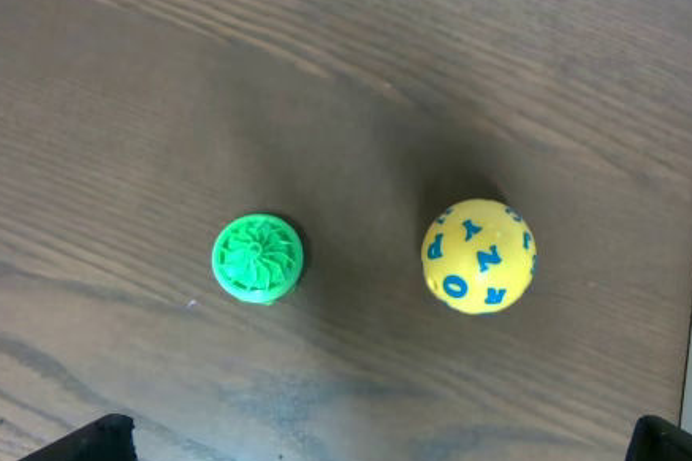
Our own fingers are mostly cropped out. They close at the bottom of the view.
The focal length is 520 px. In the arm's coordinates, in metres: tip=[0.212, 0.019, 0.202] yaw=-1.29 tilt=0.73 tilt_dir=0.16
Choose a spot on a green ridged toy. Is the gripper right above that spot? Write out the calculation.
Green ridged toy: pixel (260, 247)
Going straight down, the gripper lands at: (333, 415)
Gap right in the image ≈ -0.045 m
Gap up in the image ≈ 0.092 m
Image right, in the arm's axes = (cos(yaw), sin(yaw)) = (cos(-1.29), sin(-1.29)) = (0.277, -0.961)
Image up, in the arm's axes = (-sin(yaw), cos(yaw)) = (0.961, 0.277)
Move = gap right × image right + gap up × image up = -0.045 × (0.277, -0.961) + 0.092 × (0.961, 0.277) = (0.076, 0.069) m
Target = tip + move = (0.212, 0.019) + (0.076, 0.069) = (0.288, 0.088) m
Distance to move = √(0.076² + 0.069²) = 0.103 m
Lined up (within 0.02 m)? 0.103 ≥ 0.02, so no
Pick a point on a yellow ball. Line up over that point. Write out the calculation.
Yellow ball: pixel (477, 254)
Going straight down, the gripper lands at: (333, 415)
Gap right in the image ≈ 0.070 m
Gap up in the image ≈ 0.083 m
Image right, in the arm's axes = (cos(yaw), sin(yaw)) = (cos(-1.29), sin(-1.29)) = (0.277, -0.961)
Image up, in the arm's axes = (-sin(yaw), cos(yaw)) = (0.961, 0.277)
Move = gap right × image right + gap up × image up = 0.070 × (0.277, -0.961) + 0.083 × (0.961, 0.277) = (0.099, -0.044) m
Target = tip + move = (0.212, 0.019) + (0.099, -0.044) = (0.311, -0.025) m
Distance to move = √(0.099² + (-0.044)²) = 0.108 m
Lined up before moving (within 0.02 m)? 0.108 ≥ 0.02, so no
